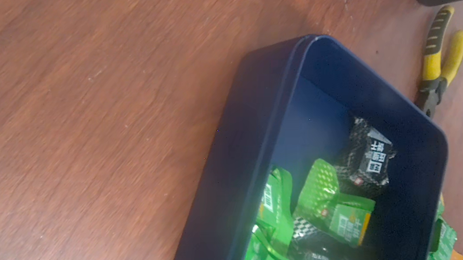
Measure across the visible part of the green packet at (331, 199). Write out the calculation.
Actual size ≈ 6.1 cm
Endpoints: (304, 185), (369, 220)
Size in the image = √((369 − 304)² + (220 − 185)²) = 74 px
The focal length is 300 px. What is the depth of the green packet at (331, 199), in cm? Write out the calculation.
Depth = focal length × actual size ÷ size in the image = 300 × 6.1 ÷ 74 = 24.7 cm
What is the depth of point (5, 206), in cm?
15.5
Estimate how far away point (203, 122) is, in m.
0.207
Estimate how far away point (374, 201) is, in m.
0.259
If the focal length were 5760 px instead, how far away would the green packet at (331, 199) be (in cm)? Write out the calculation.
Depth = focal length × actual size ÷ size in the image = 5760 × 6.1 ÷ 74 = 474.8 cm
